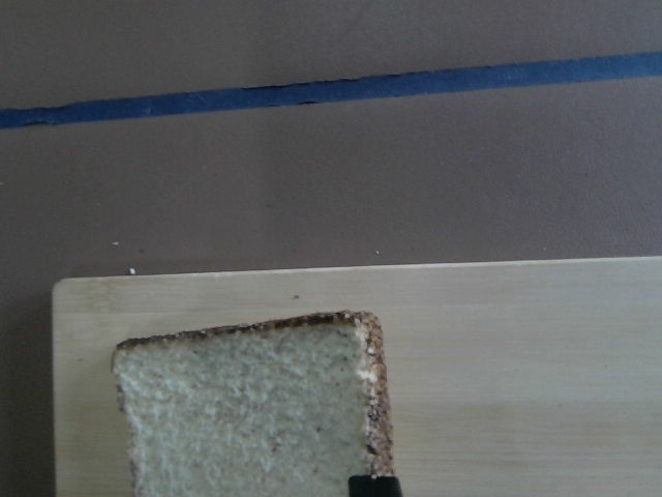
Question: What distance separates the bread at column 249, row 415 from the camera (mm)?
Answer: 167 millimeters

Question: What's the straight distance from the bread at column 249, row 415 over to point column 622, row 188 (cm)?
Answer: 17.7 centimeters

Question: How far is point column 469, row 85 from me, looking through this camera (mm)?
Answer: 213 millimeters

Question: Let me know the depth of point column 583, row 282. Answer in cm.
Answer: 19.0 centimeters

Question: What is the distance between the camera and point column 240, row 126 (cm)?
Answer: 22.4 centimeters

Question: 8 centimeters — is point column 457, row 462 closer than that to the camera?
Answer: no

